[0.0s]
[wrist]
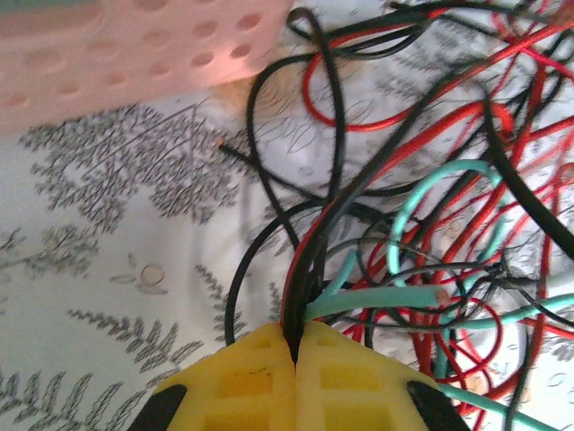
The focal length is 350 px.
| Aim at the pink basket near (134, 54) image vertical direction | Up. |
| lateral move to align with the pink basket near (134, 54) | 50 mm to the left. |
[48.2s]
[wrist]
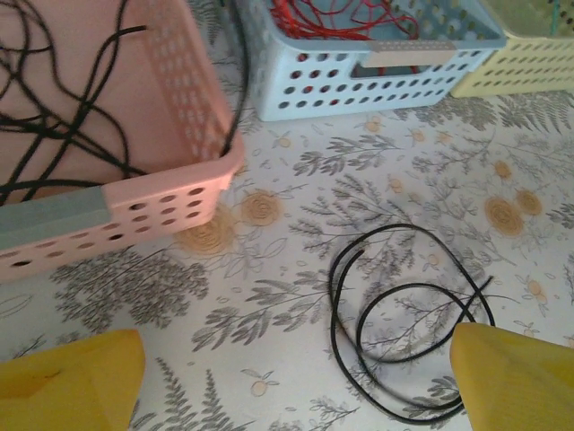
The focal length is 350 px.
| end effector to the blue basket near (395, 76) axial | 229 mm. |
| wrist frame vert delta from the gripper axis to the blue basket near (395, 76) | 51 mm up. |
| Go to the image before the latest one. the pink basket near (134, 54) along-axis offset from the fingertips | 48 mm. |
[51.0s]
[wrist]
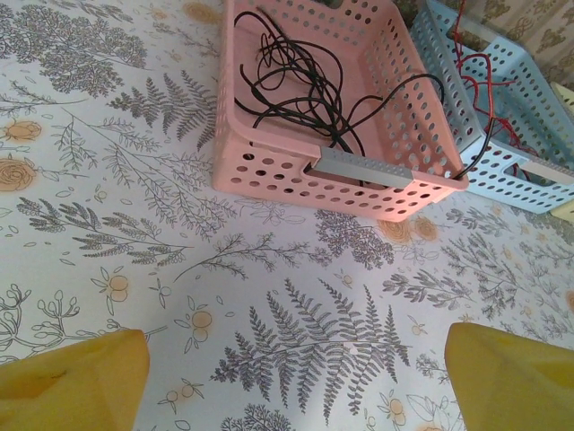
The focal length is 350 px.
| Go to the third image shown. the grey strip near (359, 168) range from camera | 244 mm. |
